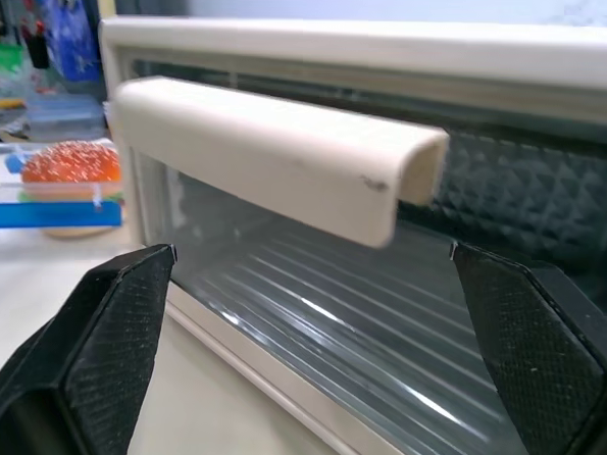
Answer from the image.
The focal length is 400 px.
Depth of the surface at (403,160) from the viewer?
0.100 m.
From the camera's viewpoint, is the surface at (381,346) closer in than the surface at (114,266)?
No.
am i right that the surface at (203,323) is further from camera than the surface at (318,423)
Yes.
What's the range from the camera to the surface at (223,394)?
0.259 m.
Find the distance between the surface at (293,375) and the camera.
0.200 m.
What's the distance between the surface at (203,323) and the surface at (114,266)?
0.173 m.
